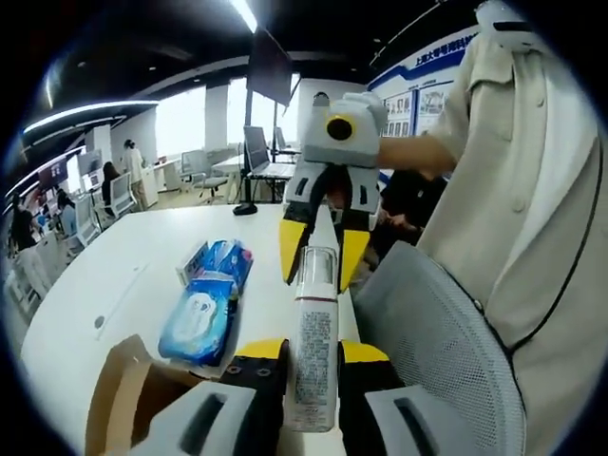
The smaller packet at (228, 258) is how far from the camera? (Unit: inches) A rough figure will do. 16 in
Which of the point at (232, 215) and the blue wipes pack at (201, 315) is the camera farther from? the point at (232, 215)
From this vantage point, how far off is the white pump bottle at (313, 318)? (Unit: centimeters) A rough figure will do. 11 cm
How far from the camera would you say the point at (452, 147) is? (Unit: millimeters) 273 mm
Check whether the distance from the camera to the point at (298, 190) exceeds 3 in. yes
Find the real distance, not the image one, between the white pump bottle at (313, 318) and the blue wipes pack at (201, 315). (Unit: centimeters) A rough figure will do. 27 cm
